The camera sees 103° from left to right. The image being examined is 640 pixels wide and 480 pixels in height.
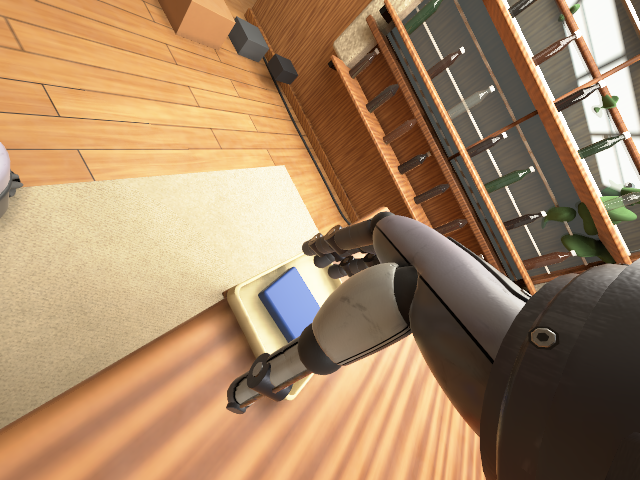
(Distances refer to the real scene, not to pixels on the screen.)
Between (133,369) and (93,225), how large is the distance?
938 millimetres

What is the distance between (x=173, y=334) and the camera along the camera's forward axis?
209 mm

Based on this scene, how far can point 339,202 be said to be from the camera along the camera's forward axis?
219.2 centimetres

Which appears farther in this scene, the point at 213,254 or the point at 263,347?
the point at 213,254

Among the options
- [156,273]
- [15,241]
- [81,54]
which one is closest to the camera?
[15,241]

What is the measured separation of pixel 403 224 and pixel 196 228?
118.0 centimetres

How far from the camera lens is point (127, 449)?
16.1 centimetres

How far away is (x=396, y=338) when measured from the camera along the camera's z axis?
79mm

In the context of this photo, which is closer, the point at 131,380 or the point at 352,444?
the point at 131,380

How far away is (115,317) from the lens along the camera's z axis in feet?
2.666

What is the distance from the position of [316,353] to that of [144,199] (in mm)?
1172

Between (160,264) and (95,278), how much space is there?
0.631ft

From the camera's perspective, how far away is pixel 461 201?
1584mm

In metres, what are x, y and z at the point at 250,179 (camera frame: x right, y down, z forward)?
(-0.406, -0.353, 1.488)

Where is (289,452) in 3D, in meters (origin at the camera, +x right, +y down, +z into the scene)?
(-0.028, 0.197, 0.237)

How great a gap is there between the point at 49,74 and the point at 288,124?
1.372m

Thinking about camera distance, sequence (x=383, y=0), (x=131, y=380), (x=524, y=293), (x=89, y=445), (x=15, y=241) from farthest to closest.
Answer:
(x=383, y=0) > (x=15, y=241) > (x=131, y=380) > (x=89, y=445) > (x=524, y=293)

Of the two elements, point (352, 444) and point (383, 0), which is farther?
point (383, 0)

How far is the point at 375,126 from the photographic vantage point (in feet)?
5.790

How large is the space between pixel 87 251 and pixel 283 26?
7.152 ft

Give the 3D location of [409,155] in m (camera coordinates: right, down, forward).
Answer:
(0.647, -0.611, 1.844)

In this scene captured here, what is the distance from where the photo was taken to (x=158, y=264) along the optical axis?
961 mm

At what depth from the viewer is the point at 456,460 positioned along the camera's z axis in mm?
452
